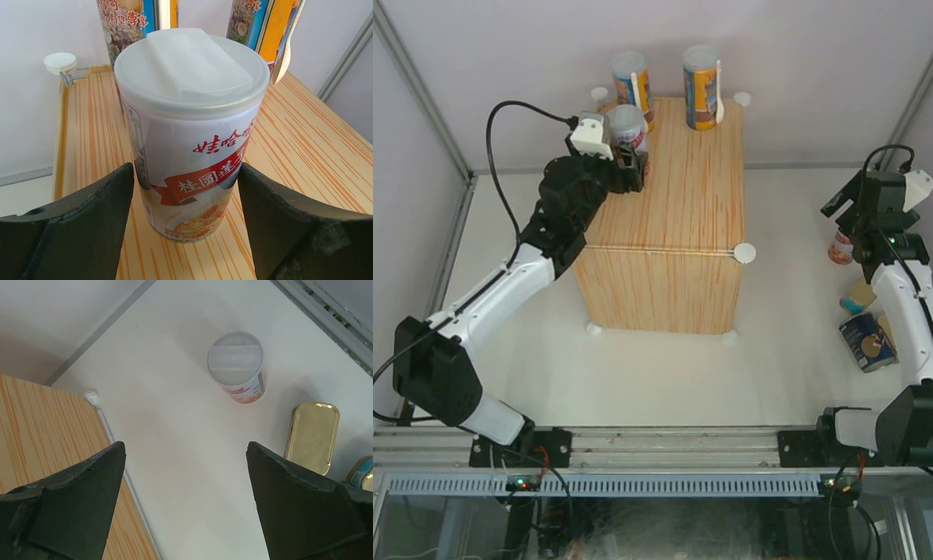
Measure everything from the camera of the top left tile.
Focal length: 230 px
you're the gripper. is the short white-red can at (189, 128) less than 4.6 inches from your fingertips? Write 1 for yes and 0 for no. 1
